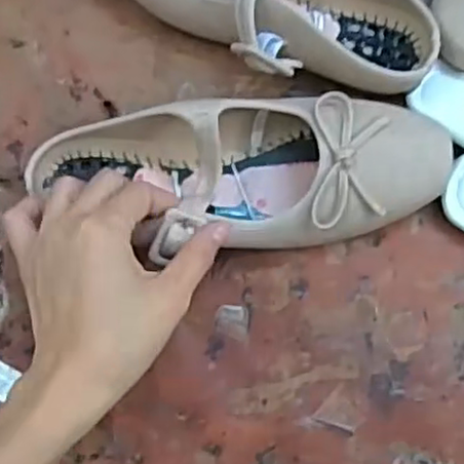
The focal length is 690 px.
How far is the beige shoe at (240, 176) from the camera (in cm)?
40.3
